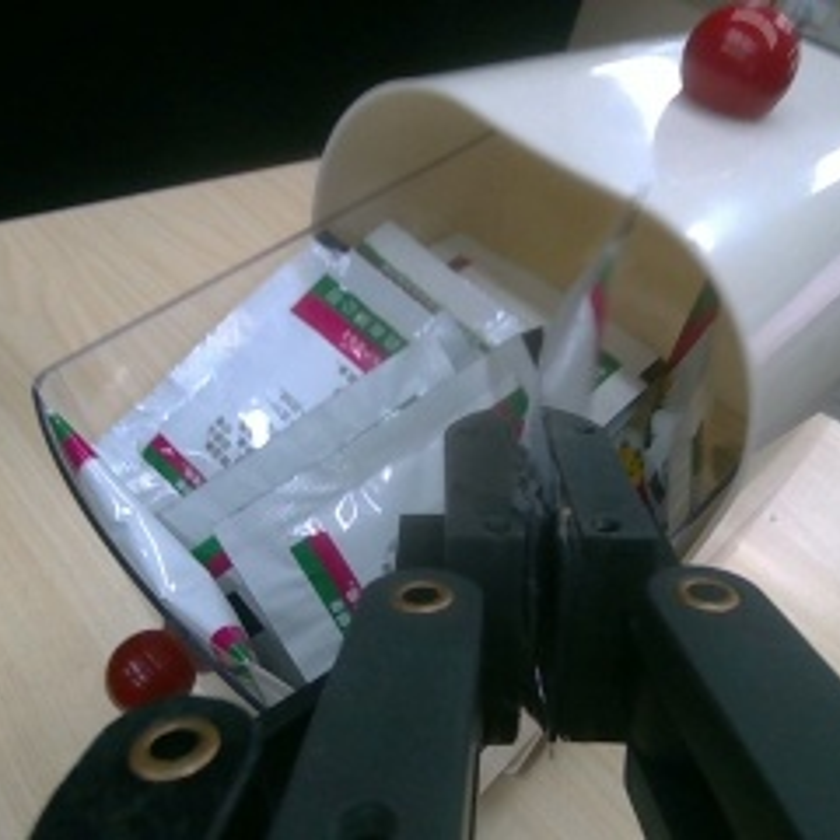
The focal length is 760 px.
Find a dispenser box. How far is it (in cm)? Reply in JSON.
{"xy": [491, 166], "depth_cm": 23.4}
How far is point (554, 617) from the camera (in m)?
0.080
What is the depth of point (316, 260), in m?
0.196
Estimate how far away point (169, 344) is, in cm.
18.2
